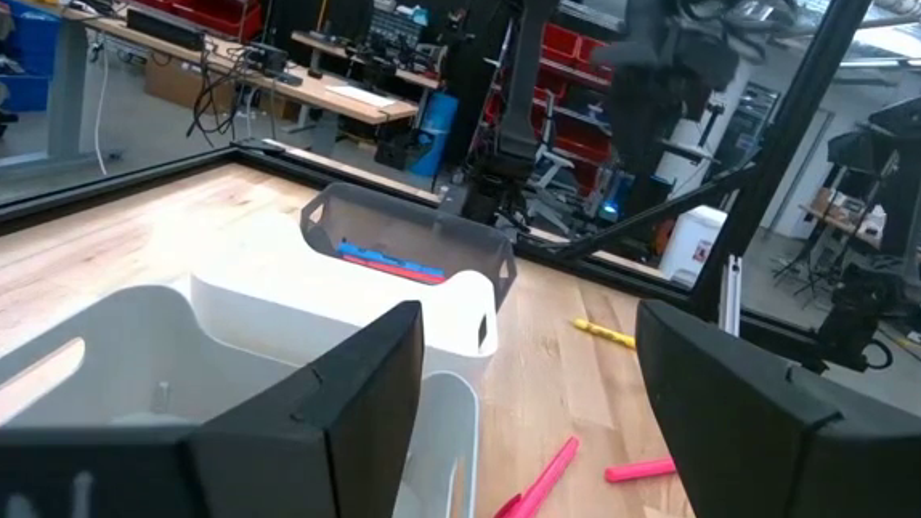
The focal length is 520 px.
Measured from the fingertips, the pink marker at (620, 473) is 322 millimeters away.
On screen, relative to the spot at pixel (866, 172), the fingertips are lower.
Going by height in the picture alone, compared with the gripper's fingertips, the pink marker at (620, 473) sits lower.
